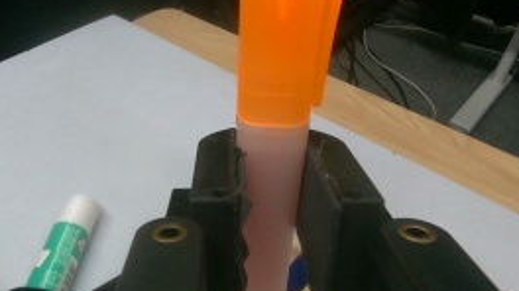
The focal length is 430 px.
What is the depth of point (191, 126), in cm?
40.3
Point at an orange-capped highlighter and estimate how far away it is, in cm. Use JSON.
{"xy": [299, 14], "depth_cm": 7.6}
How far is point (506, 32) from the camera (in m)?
1.84
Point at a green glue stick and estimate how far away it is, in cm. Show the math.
Location: (61, 254)
Opposite edges: (47, 237), (83, 253)
Span in pixels = sqrt((83 - 47)^2 + (253 - 237)^2) = 39 px
Actual span: about 2.5 cm
Depth = focal length * actual span / span in pixels = 430 * 2.5 / 39 = 27.6 cm
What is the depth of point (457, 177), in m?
0.38
